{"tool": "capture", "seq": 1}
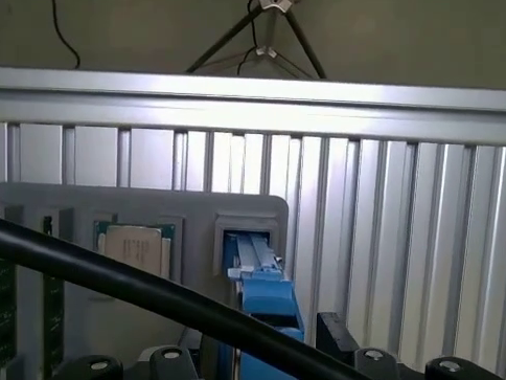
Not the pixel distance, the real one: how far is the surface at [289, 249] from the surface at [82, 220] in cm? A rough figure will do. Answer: 14 centimeters
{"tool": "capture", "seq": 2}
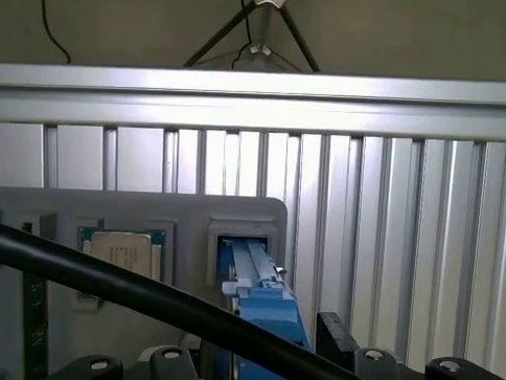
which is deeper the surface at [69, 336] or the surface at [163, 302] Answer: the surface at [69, 336]
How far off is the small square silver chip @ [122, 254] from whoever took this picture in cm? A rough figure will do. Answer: 25 centimeters
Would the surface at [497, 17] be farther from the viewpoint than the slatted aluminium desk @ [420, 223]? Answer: yes
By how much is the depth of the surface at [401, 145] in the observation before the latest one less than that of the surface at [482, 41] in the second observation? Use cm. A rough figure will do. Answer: 87 centimeters
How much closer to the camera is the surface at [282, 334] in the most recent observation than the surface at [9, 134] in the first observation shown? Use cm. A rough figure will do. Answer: 18 centimeters
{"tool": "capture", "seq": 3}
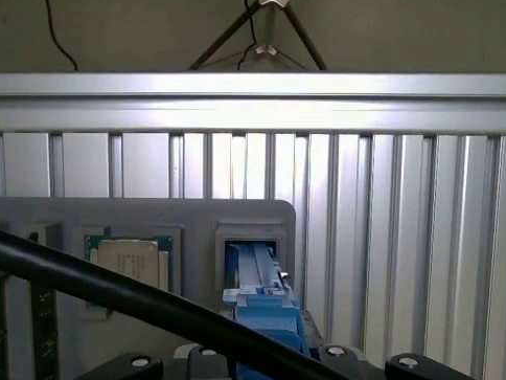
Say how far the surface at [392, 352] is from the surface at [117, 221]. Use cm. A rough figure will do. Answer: 20 centimeters
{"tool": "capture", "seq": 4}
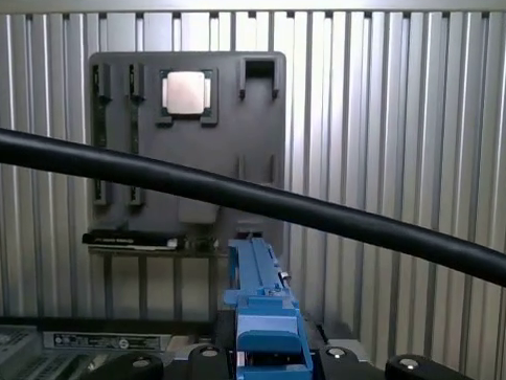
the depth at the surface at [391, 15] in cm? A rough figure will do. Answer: 45 centimeters
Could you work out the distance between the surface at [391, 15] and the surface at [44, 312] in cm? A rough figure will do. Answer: 50 centimeters
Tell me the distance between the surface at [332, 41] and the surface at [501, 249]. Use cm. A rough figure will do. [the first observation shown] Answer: 97 centimeters
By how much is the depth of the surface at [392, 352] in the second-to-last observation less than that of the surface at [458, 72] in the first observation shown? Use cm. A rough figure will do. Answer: 90 centimeters
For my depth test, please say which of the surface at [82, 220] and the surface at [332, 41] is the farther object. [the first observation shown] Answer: the surface at [332, 41]
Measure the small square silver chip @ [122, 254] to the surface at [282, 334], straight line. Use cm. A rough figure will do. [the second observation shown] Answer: 17 centimeters
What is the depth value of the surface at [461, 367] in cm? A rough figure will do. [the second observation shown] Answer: 10 centimeters
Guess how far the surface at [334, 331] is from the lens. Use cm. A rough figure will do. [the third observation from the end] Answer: 13 centimeters
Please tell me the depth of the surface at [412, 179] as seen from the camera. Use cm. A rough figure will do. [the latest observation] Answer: 45 centimeters
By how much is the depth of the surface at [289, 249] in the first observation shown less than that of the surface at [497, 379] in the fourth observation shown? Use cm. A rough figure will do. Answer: 16 centimeters
